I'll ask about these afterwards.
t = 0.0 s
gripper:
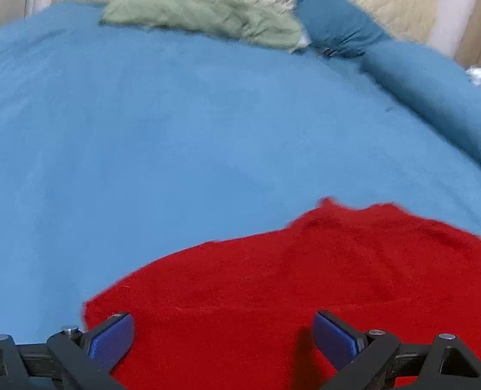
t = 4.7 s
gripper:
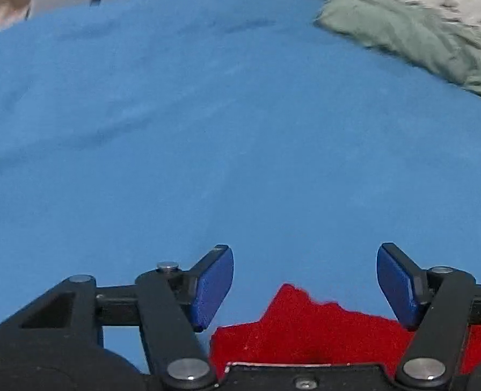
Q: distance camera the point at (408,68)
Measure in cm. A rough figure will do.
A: 82
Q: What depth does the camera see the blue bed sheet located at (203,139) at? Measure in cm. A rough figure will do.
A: 36
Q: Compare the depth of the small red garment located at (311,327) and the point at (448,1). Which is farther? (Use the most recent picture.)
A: point at (448,1)
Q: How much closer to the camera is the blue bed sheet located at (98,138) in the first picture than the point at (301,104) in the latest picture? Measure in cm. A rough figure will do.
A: 24
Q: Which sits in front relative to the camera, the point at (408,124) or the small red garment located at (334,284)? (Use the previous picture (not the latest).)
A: small red garment located at (334,284)
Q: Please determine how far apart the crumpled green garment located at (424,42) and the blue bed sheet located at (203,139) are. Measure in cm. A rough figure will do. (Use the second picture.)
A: 76
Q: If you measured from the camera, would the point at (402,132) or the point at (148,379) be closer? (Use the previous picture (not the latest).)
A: point at (148,379)
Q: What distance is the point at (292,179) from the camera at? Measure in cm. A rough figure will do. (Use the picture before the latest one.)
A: 27
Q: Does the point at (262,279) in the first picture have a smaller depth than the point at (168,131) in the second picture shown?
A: yes
